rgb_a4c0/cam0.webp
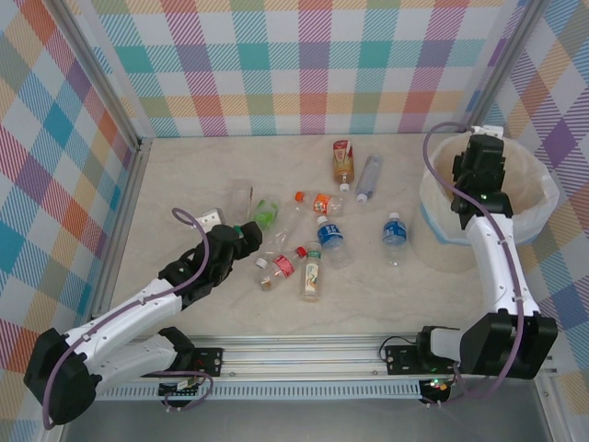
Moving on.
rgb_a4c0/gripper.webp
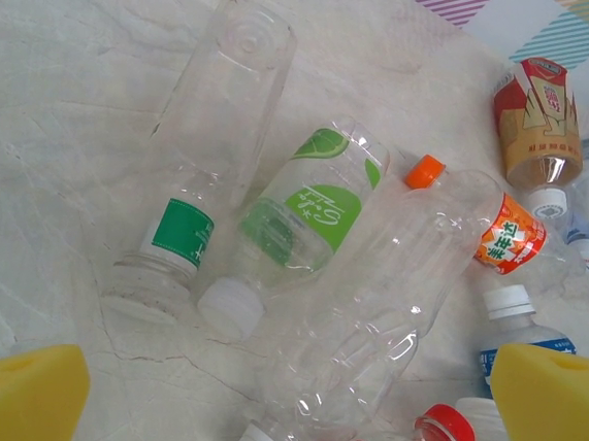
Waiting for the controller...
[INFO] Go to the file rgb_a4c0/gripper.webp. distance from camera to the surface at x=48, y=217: 219 mm
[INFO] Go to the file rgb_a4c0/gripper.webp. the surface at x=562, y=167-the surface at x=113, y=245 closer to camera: The surface at x=113, y=245
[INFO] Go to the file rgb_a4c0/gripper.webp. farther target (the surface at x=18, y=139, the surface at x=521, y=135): The surface at x=521, y=135
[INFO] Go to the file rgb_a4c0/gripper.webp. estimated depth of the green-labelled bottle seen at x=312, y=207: 230 mm
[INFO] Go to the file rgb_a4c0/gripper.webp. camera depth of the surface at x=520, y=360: 85 mm
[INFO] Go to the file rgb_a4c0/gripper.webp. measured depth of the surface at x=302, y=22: 383 mm
